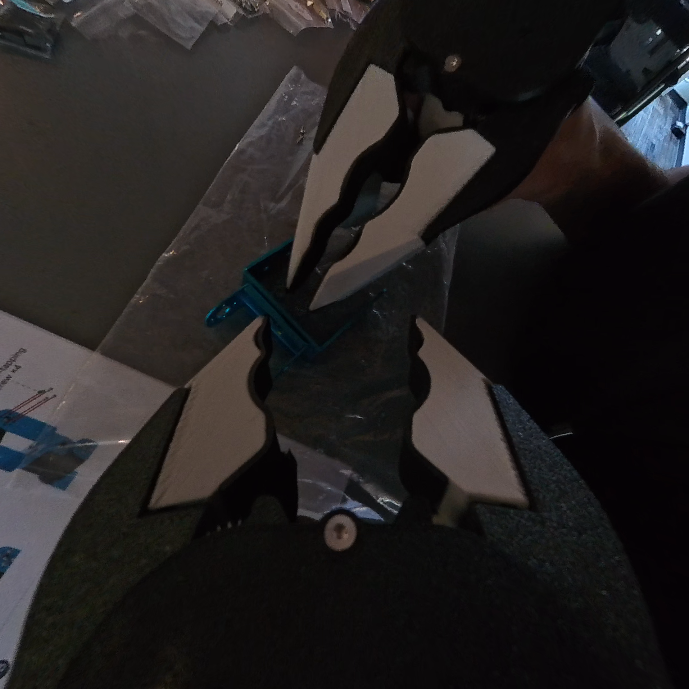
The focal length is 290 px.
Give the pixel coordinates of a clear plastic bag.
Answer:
[223,208]

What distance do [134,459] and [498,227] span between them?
312mm

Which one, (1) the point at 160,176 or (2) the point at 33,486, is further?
(1) the point at 160,176

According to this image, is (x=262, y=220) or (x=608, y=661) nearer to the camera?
(x=608, y=661)

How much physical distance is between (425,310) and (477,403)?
133 millimetres

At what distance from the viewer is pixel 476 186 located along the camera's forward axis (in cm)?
11.2

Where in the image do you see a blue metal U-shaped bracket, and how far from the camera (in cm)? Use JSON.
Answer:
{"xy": [294, 335], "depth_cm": 14.4}

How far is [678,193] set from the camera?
0.195 metres

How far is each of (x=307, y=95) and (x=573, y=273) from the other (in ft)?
0.866

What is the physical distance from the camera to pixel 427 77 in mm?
119

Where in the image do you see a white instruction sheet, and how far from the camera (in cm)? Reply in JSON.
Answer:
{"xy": [74, 391], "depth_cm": 12.4}

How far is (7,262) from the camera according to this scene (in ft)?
0.424

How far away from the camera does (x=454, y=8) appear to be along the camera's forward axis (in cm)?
10.6

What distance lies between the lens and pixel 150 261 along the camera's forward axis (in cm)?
15.1

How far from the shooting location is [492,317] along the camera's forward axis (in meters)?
0.231

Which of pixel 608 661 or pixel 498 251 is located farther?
pixel 498 251

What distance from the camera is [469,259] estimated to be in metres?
0.243

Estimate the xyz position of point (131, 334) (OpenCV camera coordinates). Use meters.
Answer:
(-0.102, -0.005, 0.138)

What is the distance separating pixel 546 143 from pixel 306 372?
0.466ft

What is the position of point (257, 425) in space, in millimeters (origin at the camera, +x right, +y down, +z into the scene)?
(-23, 21, 76)
